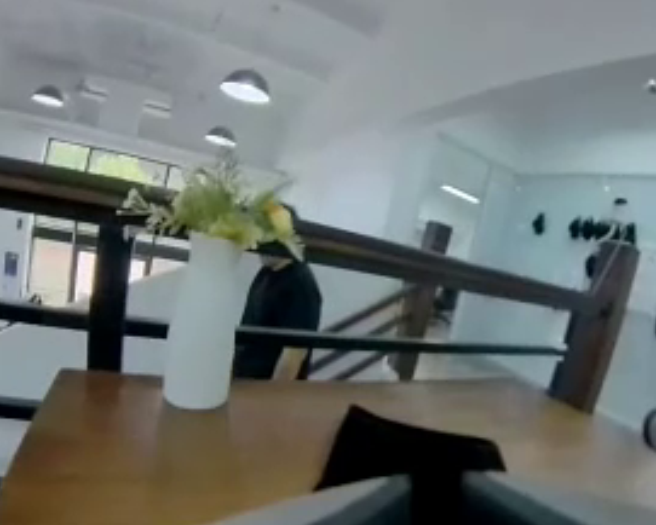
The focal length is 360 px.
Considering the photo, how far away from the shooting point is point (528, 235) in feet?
13.15

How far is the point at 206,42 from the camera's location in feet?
14.45

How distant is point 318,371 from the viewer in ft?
7.43

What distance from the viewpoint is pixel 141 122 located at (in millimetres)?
5480

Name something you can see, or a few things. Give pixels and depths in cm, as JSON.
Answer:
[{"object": "bag", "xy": [405, 448], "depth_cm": 45.1}]

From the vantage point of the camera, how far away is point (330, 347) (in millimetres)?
764

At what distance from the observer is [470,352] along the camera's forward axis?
3.115ft

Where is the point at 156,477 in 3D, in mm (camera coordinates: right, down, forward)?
(-188, 214, 341)

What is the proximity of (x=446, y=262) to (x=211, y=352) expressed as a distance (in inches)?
22.30

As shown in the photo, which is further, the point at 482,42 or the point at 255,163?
the point at 255,163

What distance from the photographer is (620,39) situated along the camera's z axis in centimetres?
132.8

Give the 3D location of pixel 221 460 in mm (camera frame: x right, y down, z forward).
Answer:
(-132, 224, 394)

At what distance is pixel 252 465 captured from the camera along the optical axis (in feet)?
1.30

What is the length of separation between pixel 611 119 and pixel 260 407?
4022 millimetres

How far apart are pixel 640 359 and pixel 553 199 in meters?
2.12

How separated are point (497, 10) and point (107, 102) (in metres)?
5.34

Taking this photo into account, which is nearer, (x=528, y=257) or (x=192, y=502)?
(x=192, y=502)

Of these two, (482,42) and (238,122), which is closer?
(482,42)
